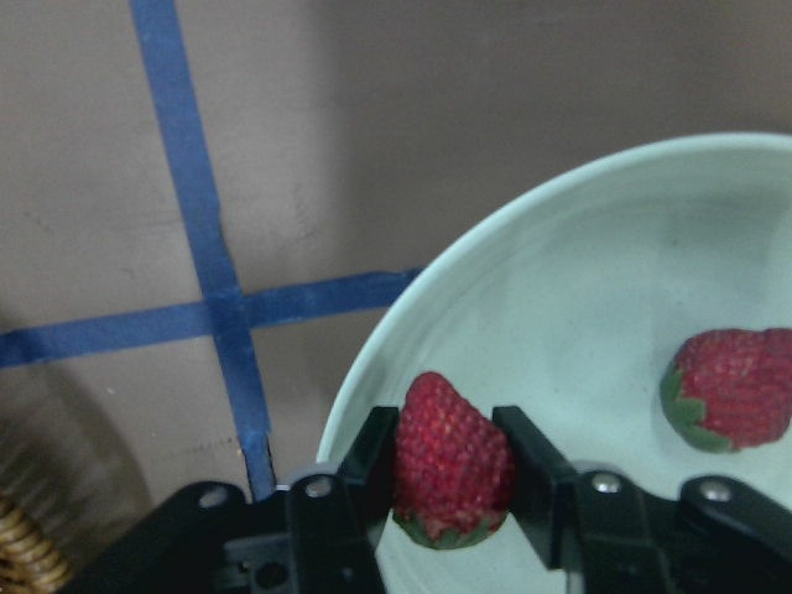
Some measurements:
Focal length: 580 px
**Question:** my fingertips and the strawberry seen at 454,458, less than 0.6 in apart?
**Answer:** no

